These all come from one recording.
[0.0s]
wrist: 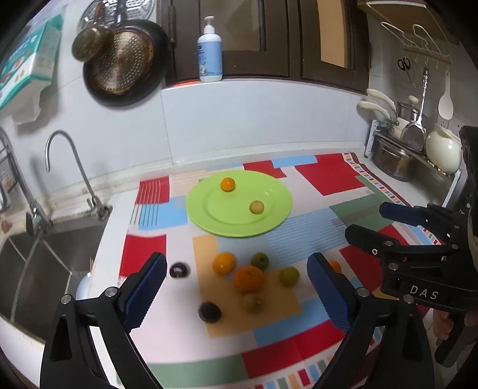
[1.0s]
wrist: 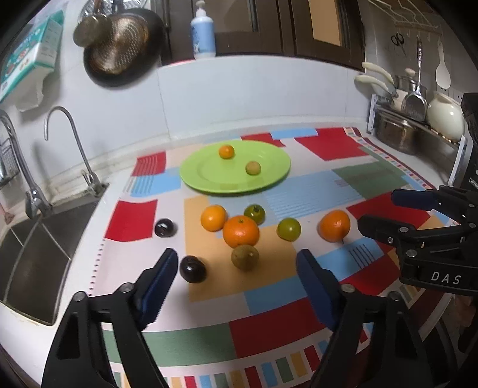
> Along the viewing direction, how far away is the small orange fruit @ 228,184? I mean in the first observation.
Looks like 40.7 centimetres.
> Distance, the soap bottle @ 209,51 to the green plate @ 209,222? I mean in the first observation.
Looks like 38.8 centimetres.
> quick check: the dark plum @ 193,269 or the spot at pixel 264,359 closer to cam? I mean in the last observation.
The nearer one is the spot at pixel 264,359.
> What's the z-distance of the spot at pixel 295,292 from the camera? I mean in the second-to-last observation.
I'd estimate 22.7 centimetres.
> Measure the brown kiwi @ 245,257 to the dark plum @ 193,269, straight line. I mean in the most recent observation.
Estimated: 5.3 centimetres.
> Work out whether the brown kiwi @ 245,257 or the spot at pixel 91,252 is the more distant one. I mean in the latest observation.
It would be the spot at pixel 91,252.
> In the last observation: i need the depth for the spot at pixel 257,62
It's about 37.3 centimetres away.
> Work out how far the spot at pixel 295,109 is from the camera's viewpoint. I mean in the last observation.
Its depth is about 47.8 centimetres.
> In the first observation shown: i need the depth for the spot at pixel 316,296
That's 21.9 centimetres.
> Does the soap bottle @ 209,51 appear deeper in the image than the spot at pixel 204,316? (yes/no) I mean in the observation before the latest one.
Yes.
